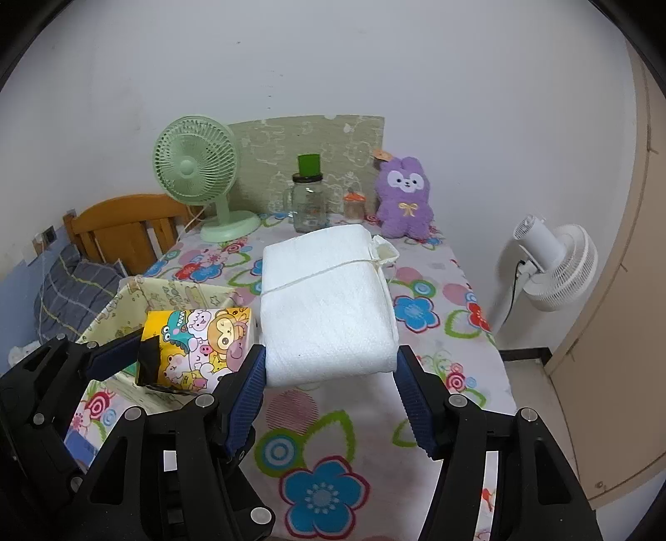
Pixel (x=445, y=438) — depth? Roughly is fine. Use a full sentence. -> From where the picture was taken, pixel (x=445, y=438) is about 0.06 meters away.
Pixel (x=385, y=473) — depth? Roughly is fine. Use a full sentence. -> From where the picture was taken, pixel (x=385, y=473) is about 0.20 meters away.
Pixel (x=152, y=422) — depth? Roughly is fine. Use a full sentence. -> From where the picture was taken, pixel (x=152, y=422) is about 0.06 meters away.
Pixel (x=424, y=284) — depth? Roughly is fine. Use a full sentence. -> From where the picture was taken, pixel (x=424, y=284) is about 0.45 meters away.
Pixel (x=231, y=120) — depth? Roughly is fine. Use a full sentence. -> From where the picture was taken, pixel (x=231, y=120) is about 0.58 meters away.
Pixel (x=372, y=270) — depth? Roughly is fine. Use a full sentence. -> From where the picture was taken, pixel (x=372, y=270) is about 0.13 meters away.
